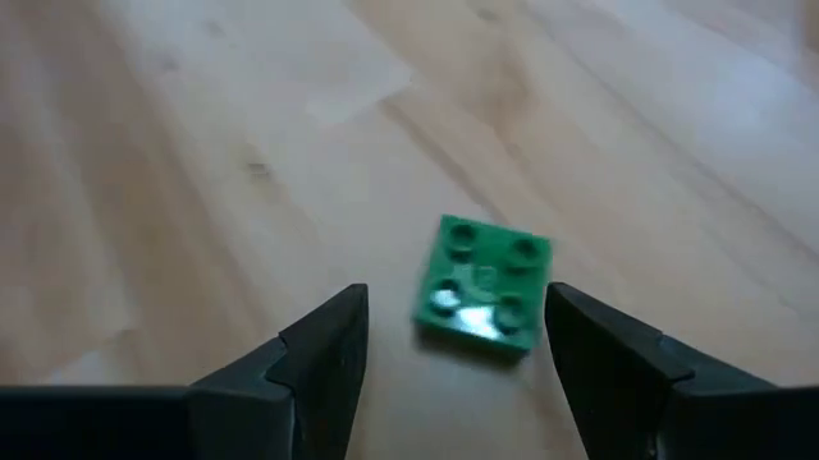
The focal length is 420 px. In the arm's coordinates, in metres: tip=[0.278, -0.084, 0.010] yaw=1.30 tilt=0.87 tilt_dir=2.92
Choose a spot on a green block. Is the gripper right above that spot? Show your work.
Green block: at (484, 284)
Going straight down, the gripper lands at: (457, 302)
Gap right in the image ≈ 0.007 m
Gap up in the image ≈ 0.005 m
Image right, in the arm's axes = (cos(yaw), sin(yaw)) = (cos(1.30), sin(1.30)) = (0.267, 0.964)
Image up, in the arm's axes = (-sin(yaw), cos(yaw)) = (-0.964, 0.267)
Move = gap right × image right + gap up × image up = 0.007 × (0.267, 0.964) + 0.005 × (-0.964, 0.267) = (-0.003, 0.008) m
Target = tip + move = (0.278, -0.084) + (-0.003, 0.008) = (0.275, -0.076) m
Distance to move = √((-0.003)² + 0.008²) = 0.009 m
Lined up (within 0.02 m)? 0.009 < 0.02, so yes
